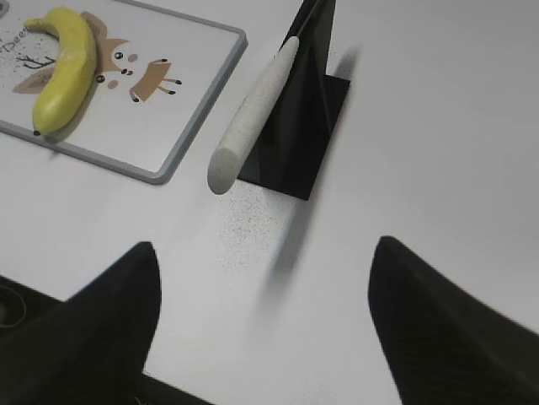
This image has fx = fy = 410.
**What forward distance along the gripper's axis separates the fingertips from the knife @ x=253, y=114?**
Around 15 centimeters to go.

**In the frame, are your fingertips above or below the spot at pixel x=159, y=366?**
In the frame, the fingertips are above the spot at pixel x=159, y=366.

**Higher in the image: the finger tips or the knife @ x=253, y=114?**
In the image, the knife @ x=253, y=114 appears higher than the finger tips.

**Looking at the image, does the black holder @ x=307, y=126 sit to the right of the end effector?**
Yep.

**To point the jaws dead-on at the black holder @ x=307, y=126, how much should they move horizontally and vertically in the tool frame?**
Go 5 centimeters right and 4 centimeters down.

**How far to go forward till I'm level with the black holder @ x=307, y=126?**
30 centimeters along the approach axis.

